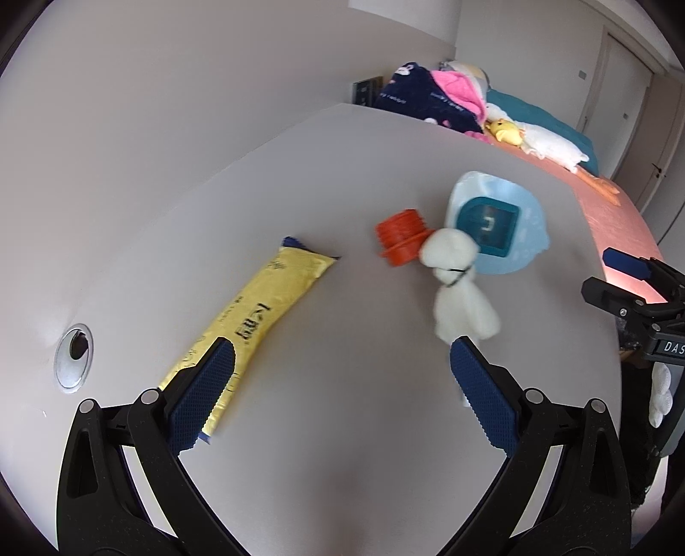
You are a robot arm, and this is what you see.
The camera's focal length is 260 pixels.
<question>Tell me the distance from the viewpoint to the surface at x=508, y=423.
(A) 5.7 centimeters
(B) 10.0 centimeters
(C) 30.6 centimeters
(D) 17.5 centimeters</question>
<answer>(A)</answer>
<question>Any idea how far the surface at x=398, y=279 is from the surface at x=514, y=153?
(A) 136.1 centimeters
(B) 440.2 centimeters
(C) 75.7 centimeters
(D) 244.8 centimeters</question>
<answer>(A)</answer>
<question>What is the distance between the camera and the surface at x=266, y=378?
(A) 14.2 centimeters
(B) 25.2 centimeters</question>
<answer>(A)</answer>
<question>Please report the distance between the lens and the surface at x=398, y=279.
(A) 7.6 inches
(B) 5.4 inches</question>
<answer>(A)</answer>
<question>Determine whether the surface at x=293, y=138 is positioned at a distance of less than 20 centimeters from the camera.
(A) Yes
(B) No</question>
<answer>(B)</answer>
